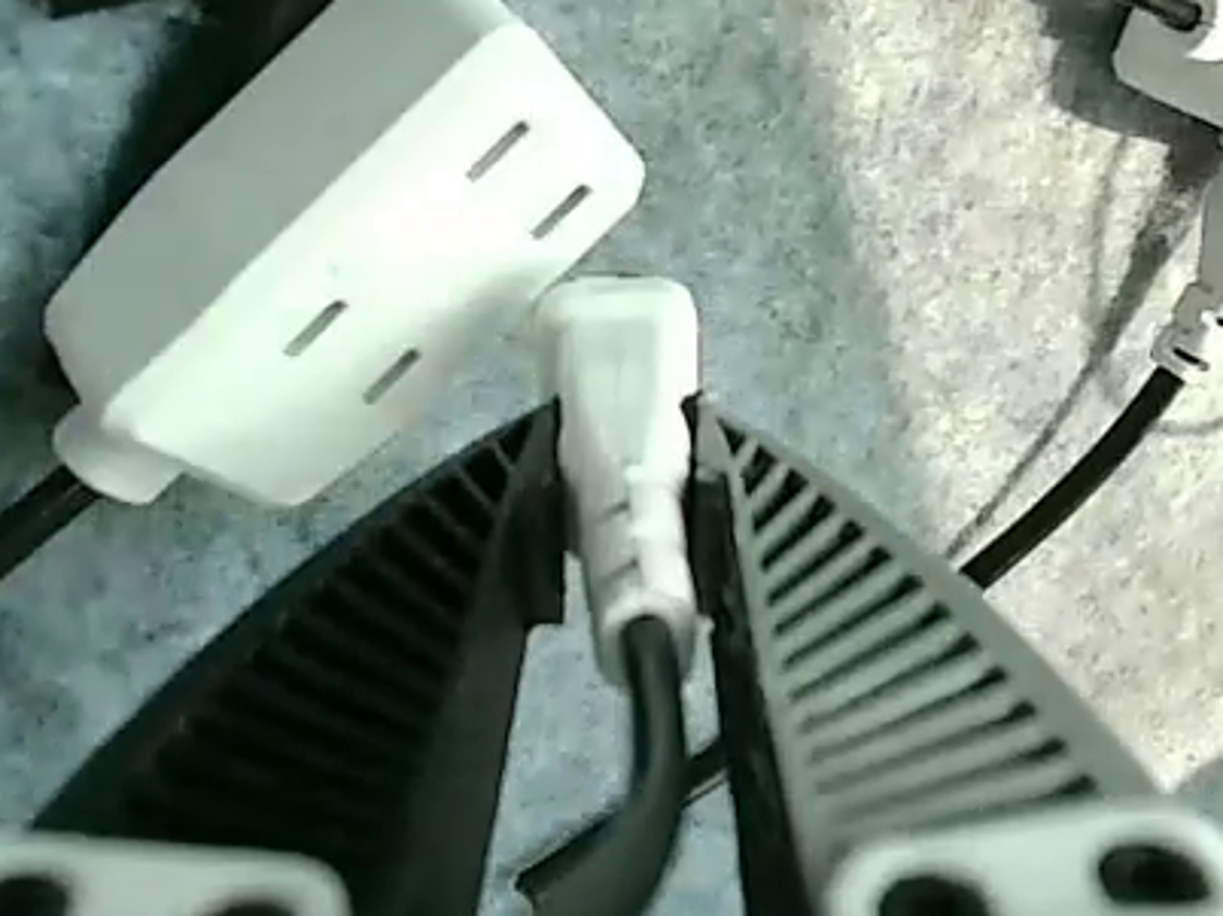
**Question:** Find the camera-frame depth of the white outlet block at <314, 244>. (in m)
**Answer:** The camera is 0.119 m from the white outlet block at <314, 244>.

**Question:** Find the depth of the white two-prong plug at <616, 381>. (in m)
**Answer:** The camera is 0.125 m from the white two-prong plug at <616, 381>.

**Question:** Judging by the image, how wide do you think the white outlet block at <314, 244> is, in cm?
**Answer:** Probably around 3.3 cm.

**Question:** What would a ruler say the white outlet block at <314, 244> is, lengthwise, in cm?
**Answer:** My estimate is 5.9 cm.

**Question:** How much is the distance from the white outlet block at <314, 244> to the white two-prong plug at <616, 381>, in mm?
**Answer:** It's about 29 mm.

